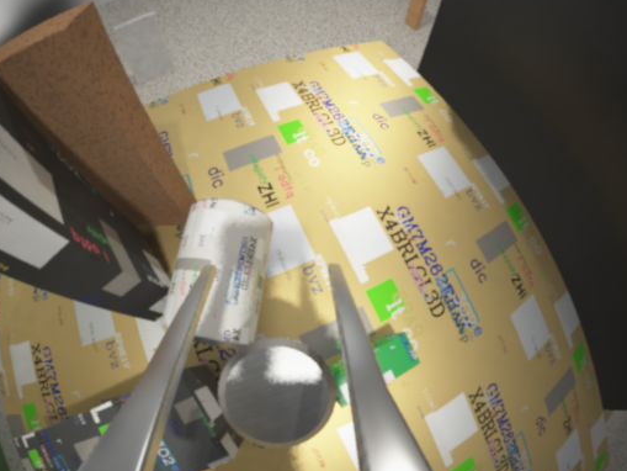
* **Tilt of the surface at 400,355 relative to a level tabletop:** 0°
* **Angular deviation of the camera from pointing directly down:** 22°
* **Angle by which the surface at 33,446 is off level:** 0°
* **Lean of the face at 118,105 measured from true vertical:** 0°
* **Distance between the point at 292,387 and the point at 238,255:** 11 centimeters
